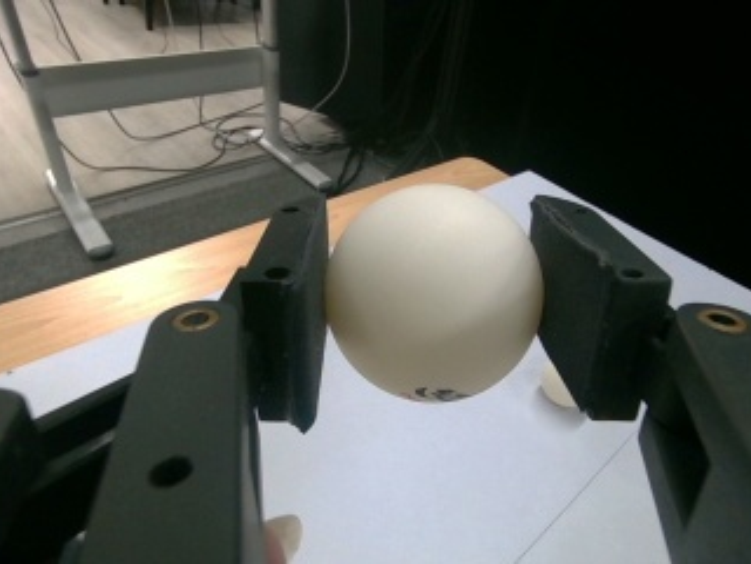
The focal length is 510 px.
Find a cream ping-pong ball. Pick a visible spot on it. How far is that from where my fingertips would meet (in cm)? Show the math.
Where the fingertips would meet: pixel (418, 260), depth ≈ 10.8 cm
Cream ping-pong ball: pixel (432, 287), depth ≈ 9.8 cm
Ahead = object depth - fingertip depth = 9.8 - 10.8 = -1.0 cm
Right of the fingertips ≈ 0.2 cm
Down from the fingertips ≈ 0.6 cm
Straight-line distance = √(ahead² + right² + down²) = √((-1.0)² + 0.2² + 0.6²) = 1.2 cm
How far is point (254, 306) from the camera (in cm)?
8.2
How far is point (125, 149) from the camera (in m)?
2.01
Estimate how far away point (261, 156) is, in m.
2.11
